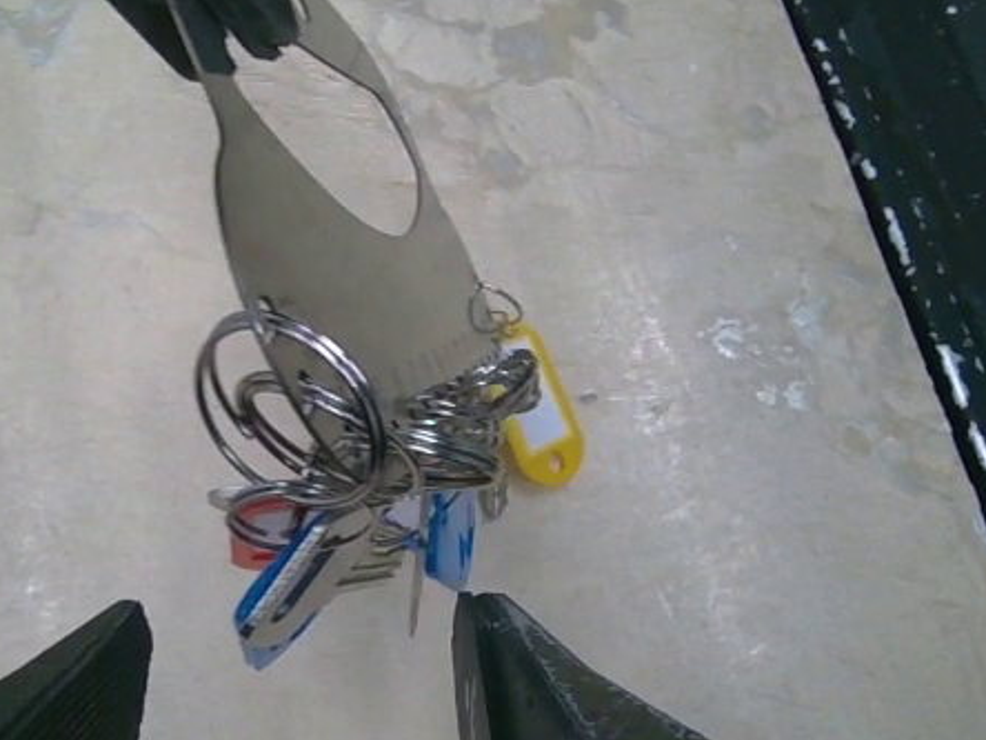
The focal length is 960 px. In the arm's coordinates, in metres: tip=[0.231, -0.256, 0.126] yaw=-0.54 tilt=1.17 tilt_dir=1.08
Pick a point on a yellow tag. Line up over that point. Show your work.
Yellow tag: pixel (540, 465)
Spot straight below the gripper: (312, 620)
Offset right in the image ≈ 0.047 m
Offset up in the image ≈ 0.061 m
Image right, in the arm's axes = (cos(yaw), sin(yaw)) = (cos(-0.54), sin(-0.54)) = (0.858, -0.514)
Image up, in the arm's axes = (-sin(yaw), cos(yaw)) = (0.514, 0.858)
Move = offset right · image right + offset up · image up = 0.047 · (0.858, -0.514) + 0.061 · (0.514, 0.858) = (0.072, 0.028) m
Target = tip + move = (0.231, -0.256) + (0.072, 0.028) = (0.303, -0.228) m
Length of the move = √(0.072² + 0.028²) = 0.077 m
Lined up to begin with (within 0.02 m)? 0.077 ≥ 0.02, so no
